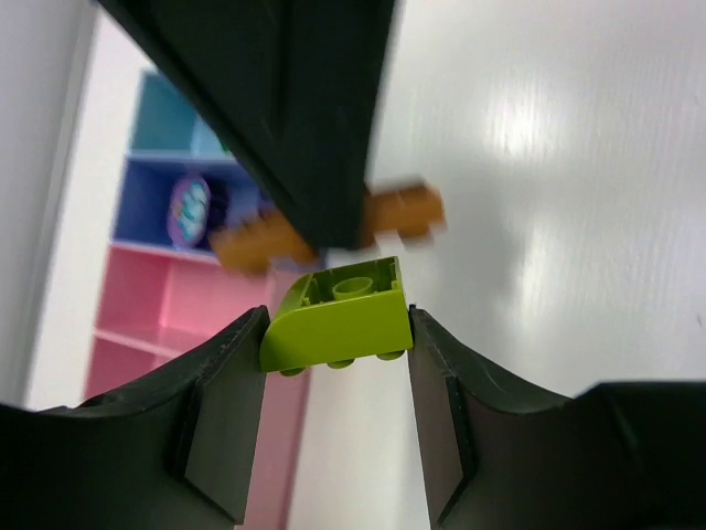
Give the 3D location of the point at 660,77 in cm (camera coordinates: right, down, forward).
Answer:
(19.8, -12.3, 28.0)

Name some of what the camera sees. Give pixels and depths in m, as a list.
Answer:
- periwinkle tray (142, 203): 0.375 m
- yellow-green brick (340, 314): 0.123 m
- pink tray (134, 320): 0.382 m
- orange brick (402, 210): 0.114 m

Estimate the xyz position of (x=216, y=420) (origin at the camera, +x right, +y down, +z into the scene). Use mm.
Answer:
(-31, 34, 94)

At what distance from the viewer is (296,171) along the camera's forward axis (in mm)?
101

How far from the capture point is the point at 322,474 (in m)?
0.338

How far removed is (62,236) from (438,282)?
1.421 ft

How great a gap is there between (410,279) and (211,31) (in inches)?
10.16

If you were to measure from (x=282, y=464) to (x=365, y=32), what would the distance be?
33.7 cm

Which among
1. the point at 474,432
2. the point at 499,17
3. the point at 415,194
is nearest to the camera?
the point at 474,432

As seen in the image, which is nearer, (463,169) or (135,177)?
(463,169)

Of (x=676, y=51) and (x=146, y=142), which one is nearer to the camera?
(x=676, y=51)

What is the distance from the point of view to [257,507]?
35.0cm

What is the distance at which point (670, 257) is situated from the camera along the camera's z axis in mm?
267

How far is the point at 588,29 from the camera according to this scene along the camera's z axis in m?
0.300

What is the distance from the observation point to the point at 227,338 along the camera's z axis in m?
0.114

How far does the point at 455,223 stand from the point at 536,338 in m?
0.099

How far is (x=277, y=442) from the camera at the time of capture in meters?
0.350

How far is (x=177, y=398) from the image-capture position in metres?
0.075
